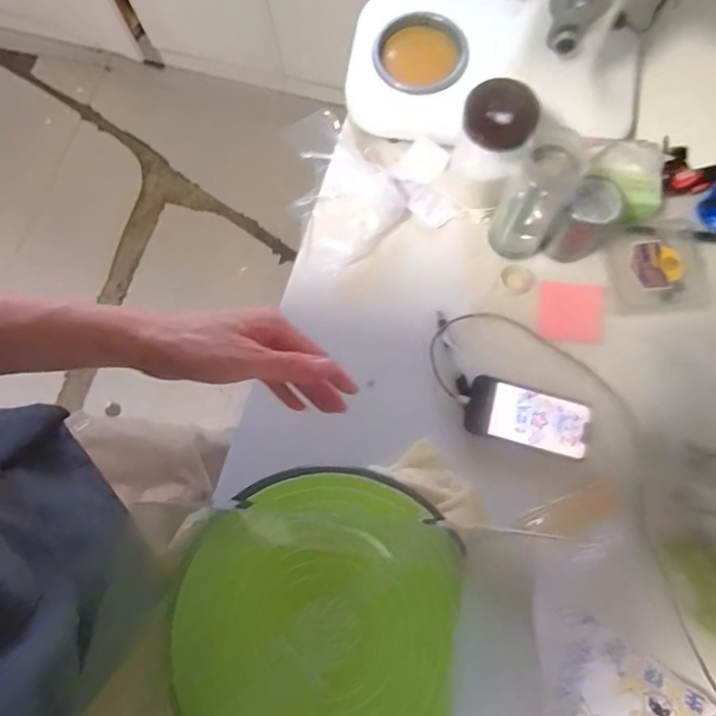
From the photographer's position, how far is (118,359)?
351 mm

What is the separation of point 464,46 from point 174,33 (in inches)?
48.59

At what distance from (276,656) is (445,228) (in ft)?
1.74

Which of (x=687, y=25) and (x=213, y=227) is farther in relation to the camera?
(x=213, y=227)

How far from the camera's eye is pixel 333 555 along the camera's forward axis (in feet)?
1.54

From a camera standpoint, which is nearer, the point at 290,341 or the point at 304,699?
the point at 290,341

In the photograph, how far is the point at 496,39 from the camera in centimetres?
68.5

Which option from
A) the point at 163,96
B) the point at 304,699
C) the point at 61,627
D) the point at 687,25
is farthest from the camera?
the point at 163,96

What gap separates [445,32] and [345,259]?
347mm

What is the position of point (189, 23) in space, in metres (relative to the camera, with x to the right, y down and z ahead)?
(-0.494, -0.981, 1.488)

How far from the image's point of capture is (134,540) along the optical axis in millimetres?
464

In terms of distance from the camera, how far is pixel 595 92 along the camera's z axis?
65.5cm

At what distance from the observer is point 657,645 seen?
548 mm

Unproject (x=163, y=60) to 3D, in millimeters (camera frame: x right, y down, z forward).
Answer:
(-631, -964, 1645)

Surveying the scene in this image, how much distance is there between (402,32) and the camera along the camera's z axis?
2.362 feet

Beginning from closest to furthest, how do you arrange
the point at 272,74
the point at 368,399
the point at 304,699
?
1. the point at 304,699
2. the point at 368,399
3. the point at 272,74

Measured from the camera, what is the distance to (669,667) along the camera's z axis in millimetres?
543

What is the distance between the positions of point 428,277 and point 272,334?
0.35 meters

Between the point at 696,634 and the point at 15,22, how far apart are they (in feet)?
7.42

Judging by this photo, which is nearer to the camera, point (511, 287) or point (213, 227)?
point (511, 287)

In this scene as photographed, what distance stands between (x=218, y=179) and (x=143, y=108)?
331 mm

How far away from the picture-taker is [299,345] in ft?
1.24

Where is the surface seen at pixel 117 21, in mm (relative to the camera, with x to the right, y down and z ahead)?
(-737, -1033, 1558)
